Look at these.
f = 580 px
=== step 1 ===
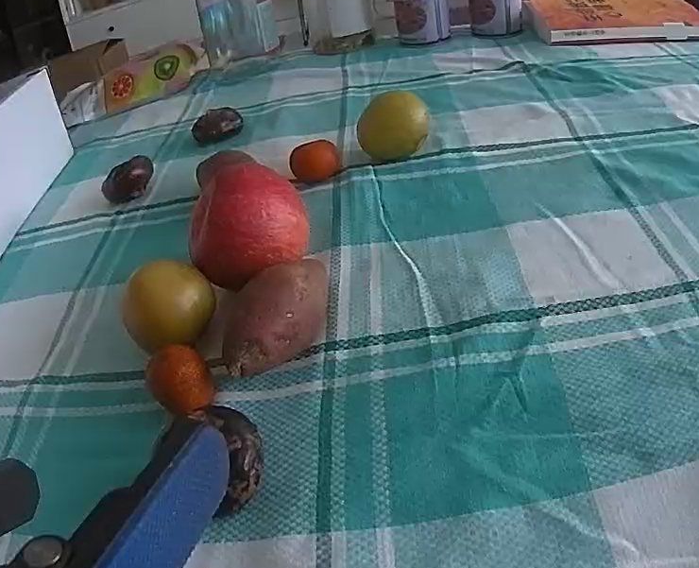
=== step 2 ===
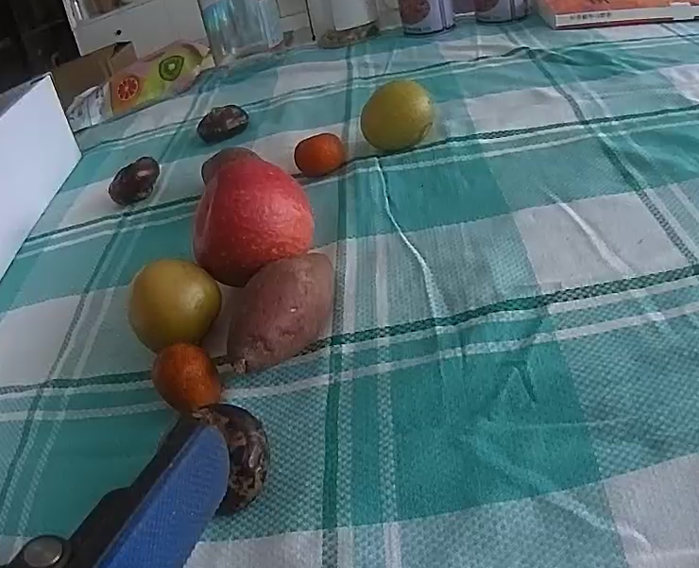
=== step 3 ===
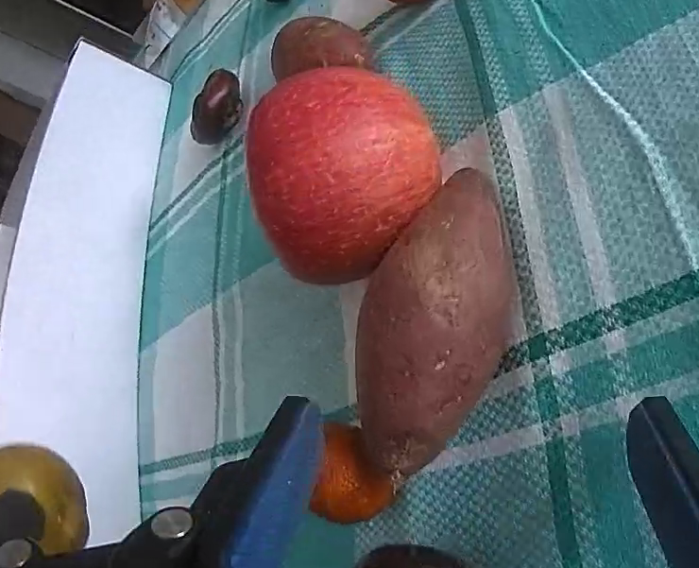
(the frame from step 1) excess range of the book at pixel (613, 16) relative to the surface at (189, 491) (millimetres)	453
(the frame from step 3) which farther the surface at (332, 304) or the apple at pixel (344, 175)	surface at (332, 304)
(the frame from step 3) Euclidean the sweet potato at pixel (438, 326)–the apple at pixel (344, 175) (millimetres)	50
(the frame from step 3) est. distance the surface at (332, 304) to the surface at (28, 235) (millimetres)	247
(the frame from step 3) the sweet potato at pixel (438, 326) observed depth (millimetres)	139
